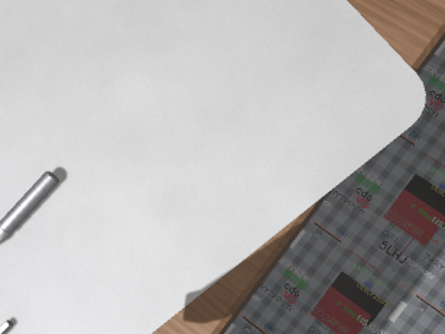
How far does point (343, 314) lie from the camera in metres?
0.79

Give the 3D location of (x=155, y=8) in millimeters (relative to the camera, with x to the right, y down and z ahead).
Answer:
(-25, -58, 199)

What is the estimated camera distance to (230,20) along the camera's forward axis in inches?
7.60

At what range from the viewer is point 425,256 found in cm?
79.5

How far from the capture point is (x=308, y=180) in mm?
176

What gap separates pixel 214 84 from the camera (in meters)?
0.19

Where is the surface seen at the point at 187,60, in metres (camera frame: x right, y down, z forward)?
(-0.013, -0.038, 0.193)

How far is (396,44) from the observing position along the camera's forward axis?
0.597 feet

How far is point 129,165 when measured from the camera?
188mm

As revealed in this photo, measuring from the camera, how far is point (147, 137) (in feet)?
0.62

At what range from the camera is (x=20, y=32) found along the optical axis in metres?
0.21
